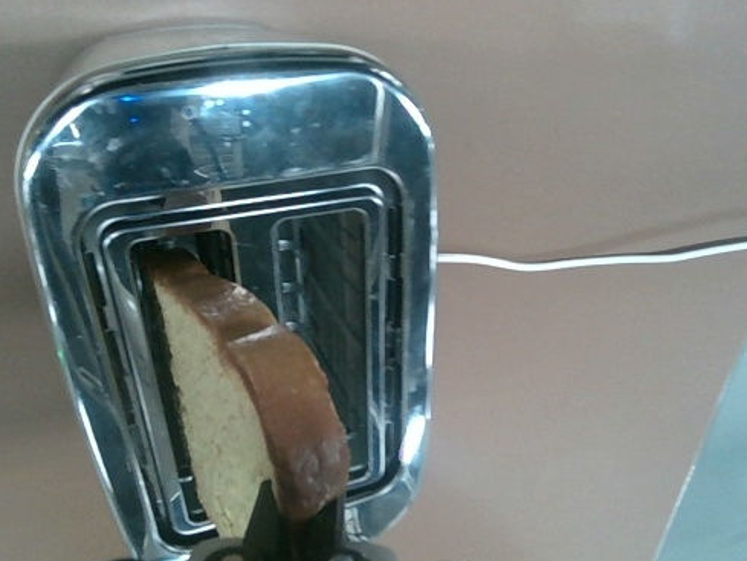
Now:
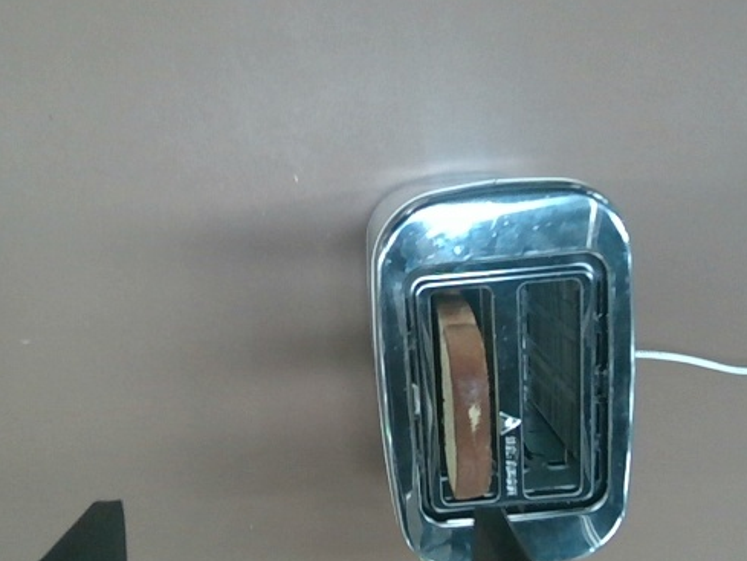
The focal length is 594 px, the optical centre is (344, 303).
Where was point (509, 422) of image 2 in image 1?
hidden
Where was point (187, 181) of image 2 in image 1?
out of view
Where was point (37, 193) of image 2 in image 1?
out of view
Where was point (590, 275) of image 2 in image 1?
[379, 202]
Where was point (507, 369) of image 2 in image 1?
hidden
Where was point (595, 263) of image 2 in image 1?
[385, 184]
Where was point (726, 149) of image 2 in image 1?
[532, 4]
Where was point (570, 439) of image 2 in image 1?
[355, 406]
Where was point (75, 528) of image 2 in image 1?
on the gripper
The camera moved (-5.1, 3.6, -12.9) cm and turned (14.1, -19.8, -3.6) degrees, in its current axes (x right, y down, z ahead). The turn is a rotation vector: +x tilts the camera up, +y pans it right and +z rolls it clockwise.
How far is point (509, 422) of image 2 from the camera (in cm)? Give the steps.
Match in image 1: hidden, so can't triangulate
Estimated depth: about 36.1 cm
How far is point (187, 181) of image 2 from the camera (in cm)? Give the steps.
Match in image 1: out of view, so can't triangulate
Estimated depth: about 51.1 cm
